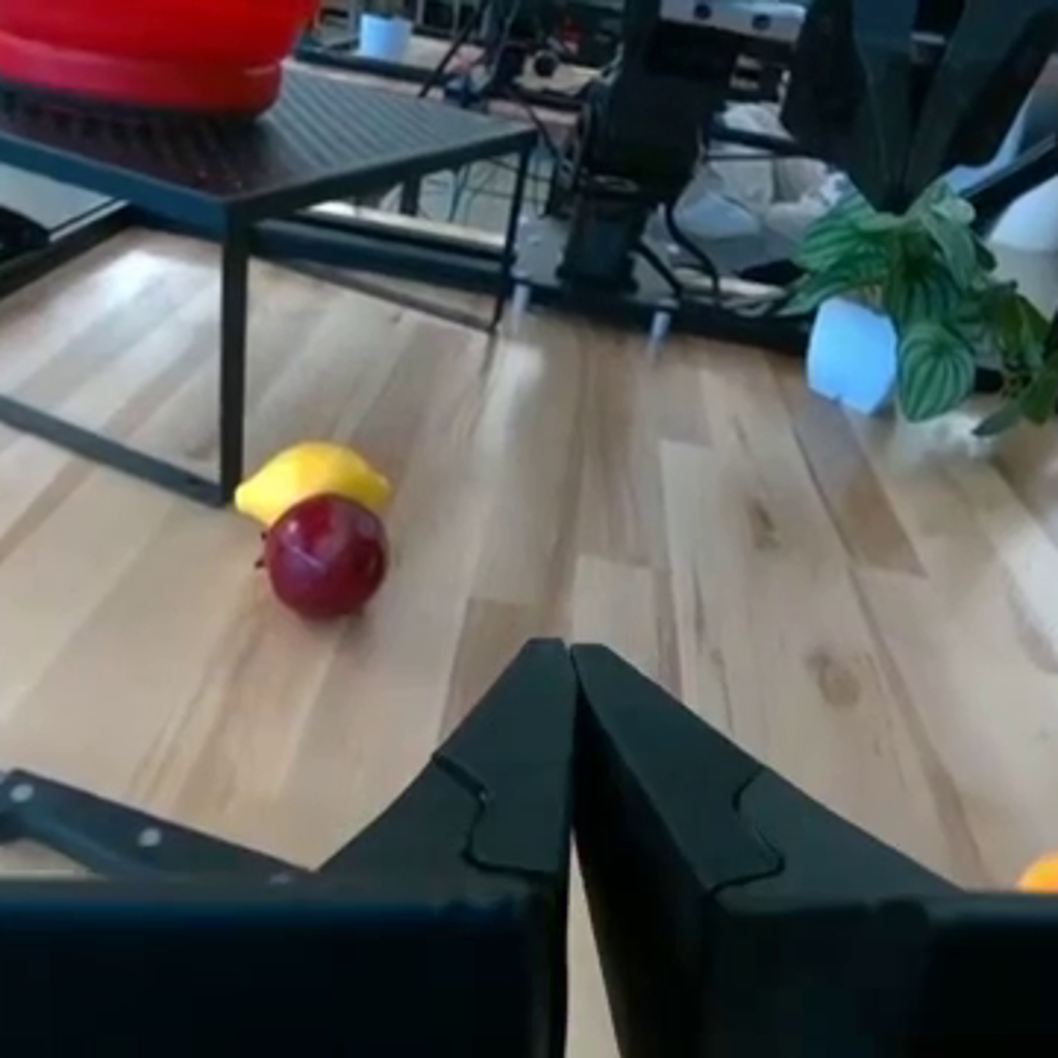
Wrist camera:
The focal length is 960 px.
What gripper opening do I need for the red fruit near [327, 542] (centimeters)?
4.5 cm, roughly.
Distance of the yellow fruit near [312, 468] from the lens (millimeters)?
399 mm or so.
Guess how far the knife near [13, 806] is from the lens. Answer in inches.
Around 10.3 in.
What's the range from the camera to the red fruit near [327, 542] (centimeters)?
It's roughly 35.5 cm from the lens.
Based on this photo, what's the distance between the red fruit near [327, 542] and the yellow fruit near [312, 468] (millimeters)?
Estimated: 55 mm.
